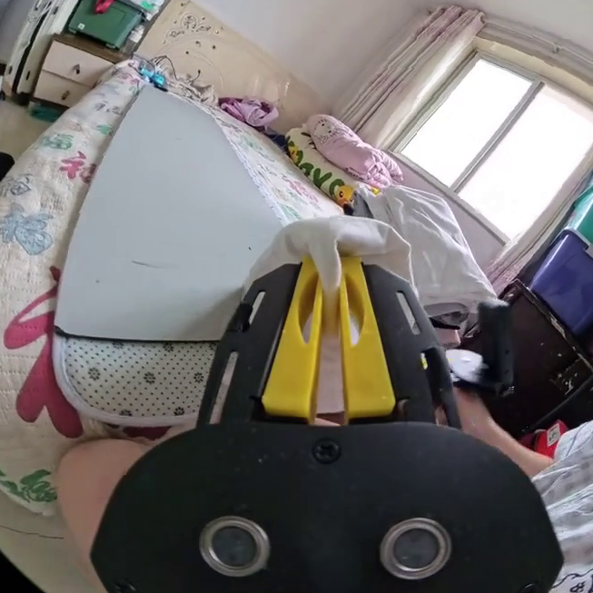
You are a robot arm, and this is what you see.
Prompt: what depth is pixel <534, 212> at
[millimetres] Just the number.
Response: 1192

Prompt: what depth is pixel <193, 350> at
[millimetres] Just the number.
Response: 252

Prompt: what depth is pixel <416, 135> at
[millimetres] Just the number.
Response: 1852

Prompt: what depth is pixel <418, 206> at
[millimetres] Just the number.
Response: 591

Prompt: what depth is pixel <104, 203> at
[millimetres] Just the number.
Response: 290

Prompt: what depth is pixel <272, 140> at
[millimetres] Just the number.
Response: 1800

